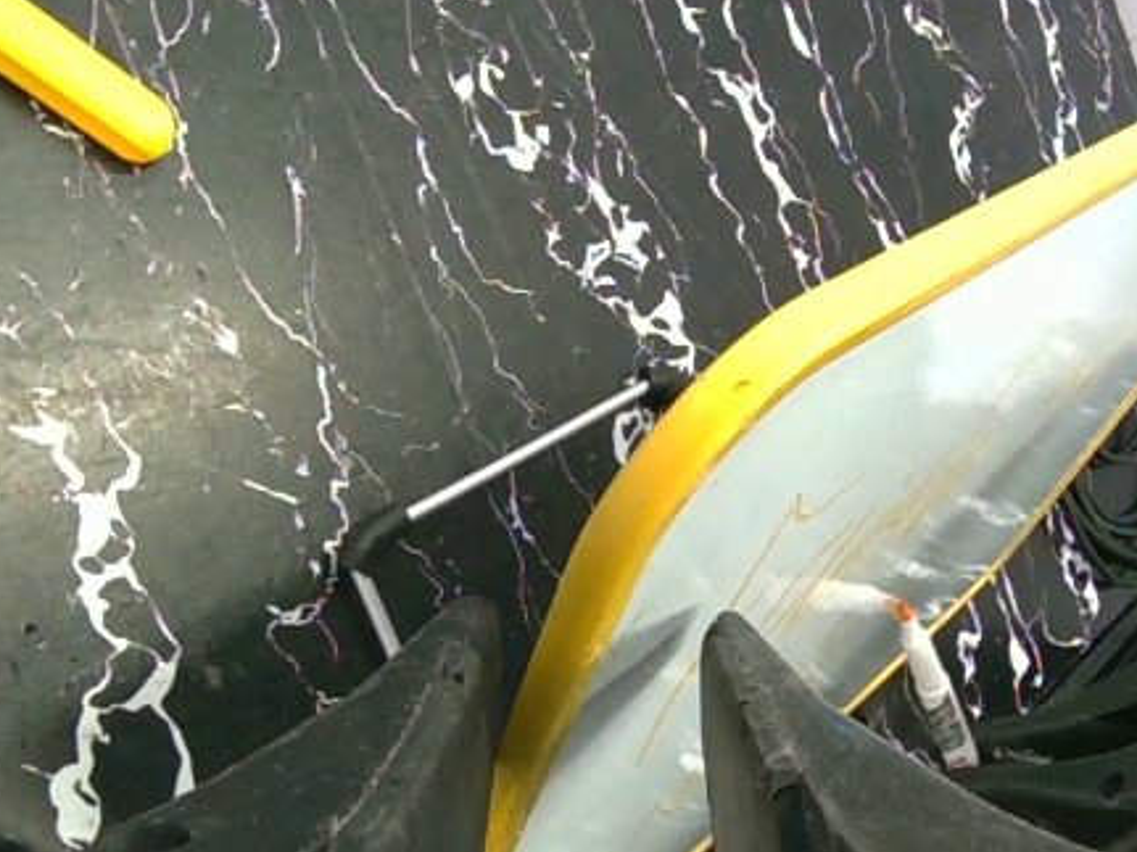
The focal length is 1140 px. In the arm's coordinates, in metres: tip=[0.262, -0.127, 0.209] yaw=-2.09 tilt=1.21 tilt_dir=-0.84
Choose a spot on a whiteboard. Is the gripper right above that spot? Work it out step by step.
Whiteboard: at (792, 444)
Where the gripper would land: (122, 673)
Error right in the image ≈ 0.000 m
Error up in the image ≈ 0.017 m
Image right, in the arm's axes = (cos(yaw), sin(yaw)) = (cos(-2.09), sin(-2.09)) = (-0.496, -0.868)
Image up, in the arm's axes = (-sin(yaw), cos(yaw)) = (0.868, -0.496)
Move = error right × image right + error up × image up = 0.000 × (-0.496, -0.868) + 0.017 × (0.868, -0.496) = (0.015, -0.008) m
New position = tip + move = (0.262, -0.127) + (0.015, -0.008) = (0.277, -0.135) m
Length of the move = √(0.015² + (-0.008)²) = 0.017 m
Lined up (within 0.02 m)? 0.017 < 0.02, so yes
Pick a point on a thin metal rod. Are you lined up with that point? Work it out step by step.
Thin metal rod: at (629, 394)
Where the gripper would land: (122, 673)
Error right in the image ≈ 0.170 m
Error up in the image ≈ 0.108 m
Image right, in the arm's axes = (cos(yaw), sin(yaw)) = (cos(-2.09), sin(-2.09)) = (-0.496, -0.868)
Image up, in the arm's axes = (-sin(yaw), cos(yaw)) = (0.868, -0.496)
Move = error right × image right + error up × image up = 0.170 × (-0.496, -0.868) + 0.108 × (0.868, -0.496) = (0.009, -0.201) m
New position = tip + move = (0.262, -0.127) + (0.009, -0.201) = (0.271, -0.328) m
Length of the move = √(0.009² + (-0.201)²) = 0.201 m
Lined up (within 0.02 m)? 0.201 ≥ 0.02, so no
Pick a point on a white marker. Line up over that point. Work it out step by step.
White marker: at (932, 702)
Where the gripper would land: (122, 673)
Error right in the image ≈ 0.212 m
Error up in the image ≈ -0.006 m
Image right, in the arm's axes = (cos(yaw), sin(yaw)) = (cos(-2.09), sin(-2.09)) = (-0.496, -0.868)
Image up, in the arm's axes = (-sin(yaw), cos(yaw)) = (0.868, -0.496)
Move = error right × image right + error up × image up = 0.212 × (-0.496, -0.868) + (-0.006) × (0.868, -0.496) = (-0.110, -0.181) m
New position = tip + move = (0.262, -0.127) + (-0.110, -0.181) = (0.152, -0.308) m
Length of the move = √((-0.110)² + (-0.181)²) = 0.212 m
Already lined up (within 0.02 m)? 0.212 ≥ 0.02, so no
